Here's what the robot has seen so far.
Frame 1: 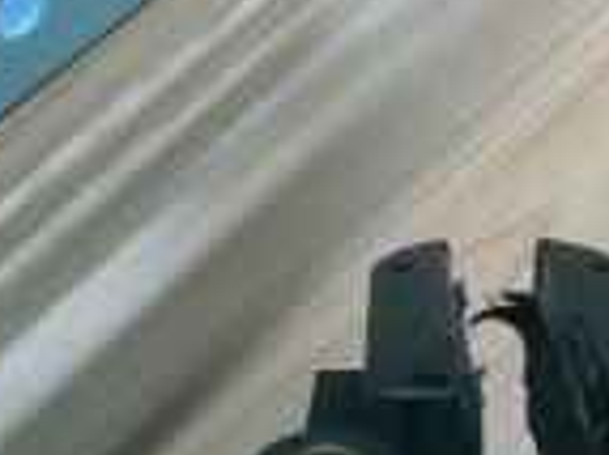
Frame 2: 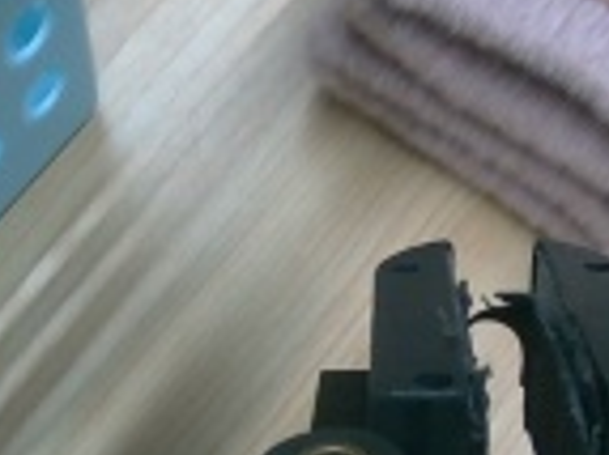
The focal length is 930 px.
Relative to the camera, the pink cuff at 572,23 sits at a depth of 152 mm.
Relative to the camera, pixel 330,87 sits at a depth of 173 mm.
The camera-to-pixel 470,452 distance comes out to 84 mm.
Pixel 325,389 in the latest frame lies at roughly 98 mm from the camera.
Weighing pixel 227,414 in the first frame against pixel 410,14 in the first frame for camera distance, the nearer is pixel 227,414 in the first frame.
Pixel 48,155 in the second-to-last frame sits 157 mm from the camera.
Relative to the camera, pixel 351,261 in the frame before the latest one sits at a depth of 152 mm.
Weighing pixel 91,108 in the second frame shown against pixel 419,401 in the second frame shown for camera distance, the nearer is pixel 419,401 in the second frame shown.
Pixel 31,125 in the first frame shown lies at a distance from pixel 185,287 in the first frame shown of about 37 mm.
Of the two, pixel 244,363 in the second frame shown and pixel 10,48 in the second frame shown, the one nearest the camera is pixel 10,48 in the second frame shown.
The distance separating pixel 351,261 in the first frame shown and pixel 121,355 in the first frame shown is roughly 39 mm.
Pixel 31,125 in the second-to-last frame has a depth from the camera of 159 mm.
